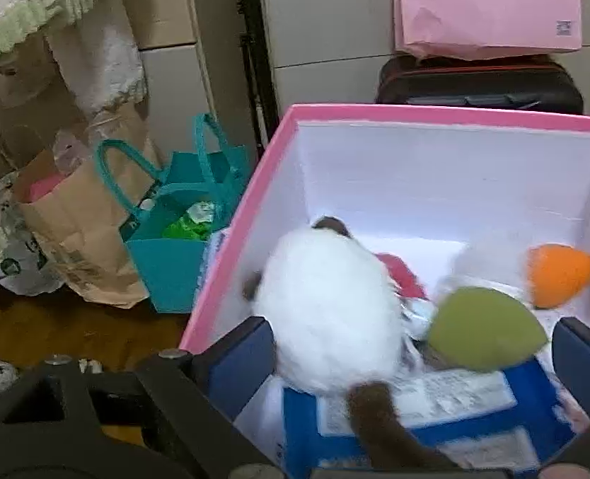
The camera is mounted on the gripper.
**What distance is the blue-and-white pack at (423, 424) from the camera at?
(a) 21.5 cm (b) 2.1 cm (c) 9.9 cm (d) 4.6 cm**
(a)

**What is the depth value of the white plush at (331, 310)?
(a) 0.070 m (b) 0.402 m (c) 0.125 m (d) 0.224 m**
(d)

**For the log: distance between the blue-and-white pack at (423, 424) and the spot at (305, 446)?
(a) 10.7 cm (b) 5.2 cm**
(b)

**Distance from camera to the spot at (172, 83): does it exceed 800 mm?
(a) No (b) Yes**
(b)

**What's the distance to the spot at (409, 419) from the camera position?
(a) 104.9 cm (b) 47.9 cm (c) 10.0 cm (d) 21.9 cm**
(d)

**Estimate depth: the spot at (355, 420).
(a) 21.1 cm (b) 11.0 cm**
(a)

